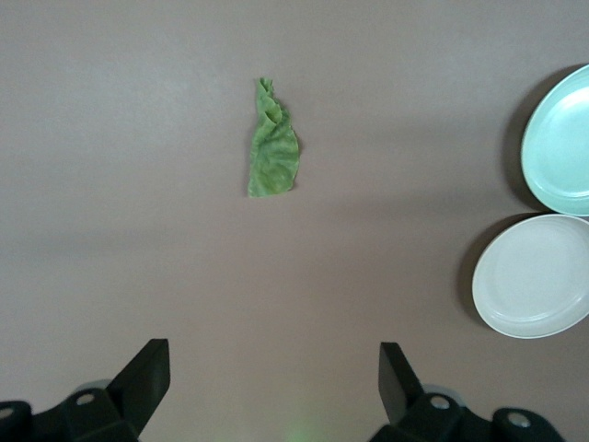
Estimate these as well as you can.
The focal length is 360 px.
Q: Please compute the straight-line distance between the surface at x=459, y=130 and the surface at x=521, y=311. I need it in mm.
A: 299 mm.
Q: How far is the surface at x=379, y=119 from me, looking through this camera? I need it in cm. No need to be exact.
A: 47 cm.
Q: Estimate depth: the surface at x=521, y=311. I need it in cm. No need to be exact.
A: 54 cm.
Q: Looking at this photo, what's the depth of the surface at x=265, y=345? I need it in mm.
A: 575 mm.
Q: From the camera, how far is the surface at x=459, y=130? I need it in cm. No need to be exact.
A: 47 cm.
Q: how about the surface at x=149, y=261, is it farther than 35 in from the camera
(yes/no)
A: No.
